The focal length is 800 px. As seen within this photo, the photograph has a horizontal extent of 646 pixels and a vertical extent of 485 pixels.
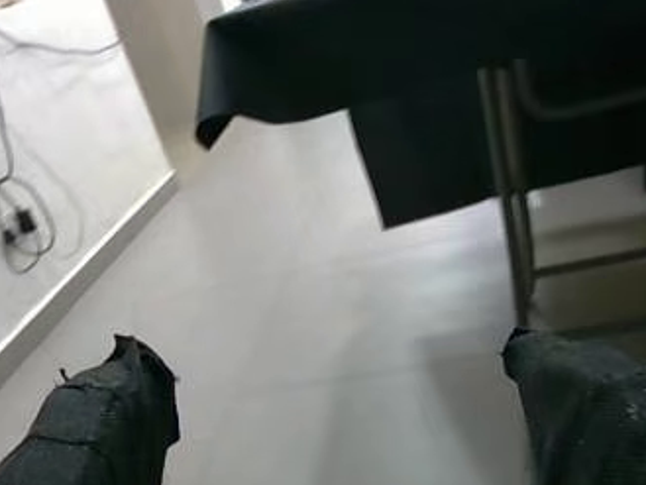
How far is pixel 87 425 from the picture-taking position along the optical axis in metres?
0.079

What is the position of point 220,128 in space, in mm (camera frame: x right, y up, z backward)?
(-90, 98, -704)

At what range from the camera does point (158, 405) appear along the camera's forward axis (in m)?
0.101

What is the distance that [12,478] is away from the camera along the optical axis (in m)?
0.071

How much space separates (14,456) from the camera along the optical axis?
0.076 meters

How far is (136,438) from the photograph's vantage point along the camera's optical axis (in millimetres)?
87

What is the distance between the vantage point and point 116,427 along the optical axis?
0.081 metres

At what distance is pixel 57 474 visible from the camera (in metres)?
0.072

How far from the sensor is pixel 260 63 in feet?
2.397

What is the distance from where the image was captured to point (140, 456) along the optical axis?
0.291 feet
